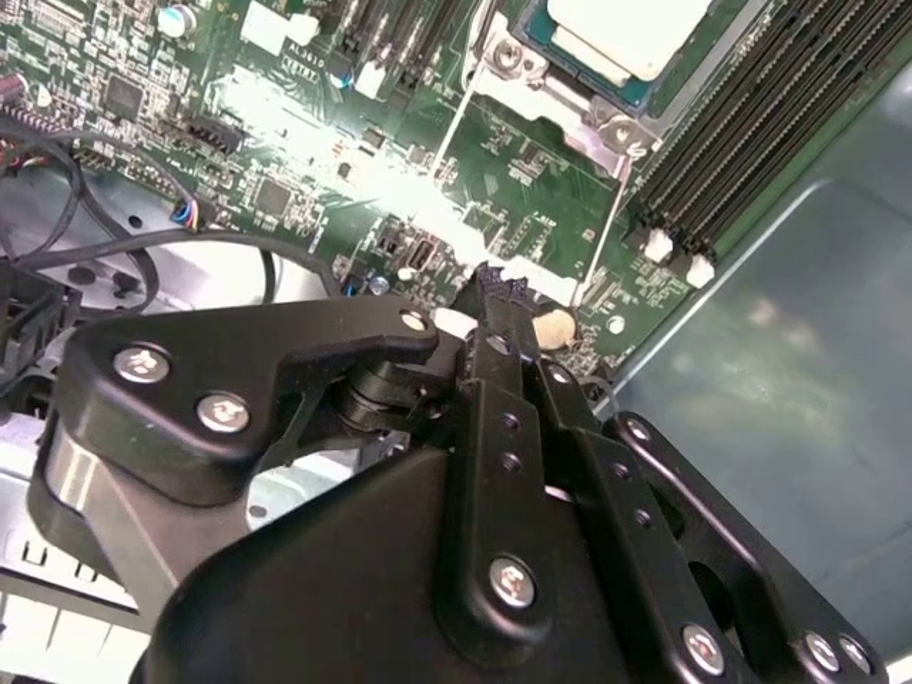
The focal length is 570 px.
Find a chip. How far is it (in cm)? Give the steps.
Pixel: (121, 96)
Endpoints: (106, 93), (142, 104)
Span in the image = sqrt((142 - 106)**2 + (104 - 93)**2) = 38 px
Physical span ~ 1.2 cm
Distance from the camera = focal length * physical span / span in the image = 570 * 1.2 / 38 = 18.0 cm
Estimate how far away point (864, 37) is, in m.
0.177
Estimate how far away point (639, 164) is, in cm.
20.3
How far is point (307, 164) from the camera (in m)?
0.207
